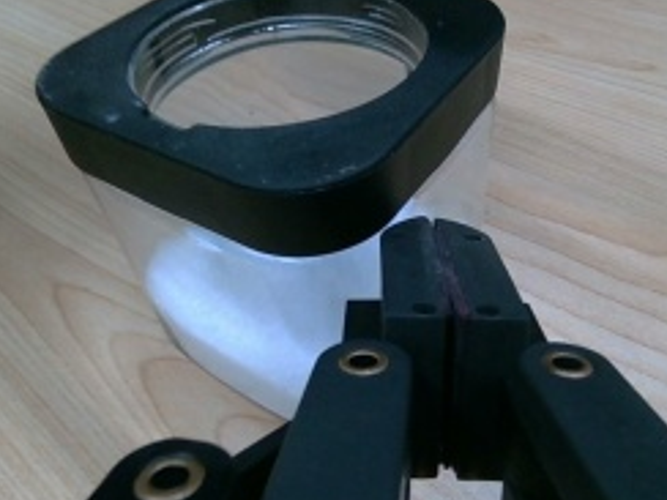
Range to the spot at pixel (610, 424) in cm? Just the number.
5.9
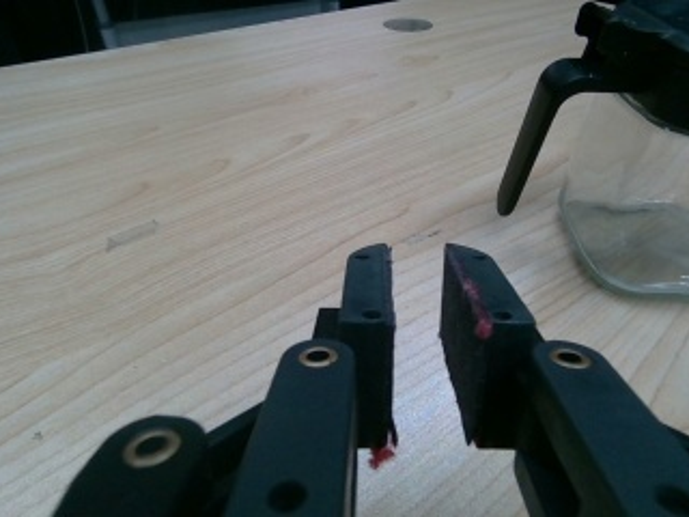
Range to the spot at pixel (545, 199) in cm? Just the number.
22.2
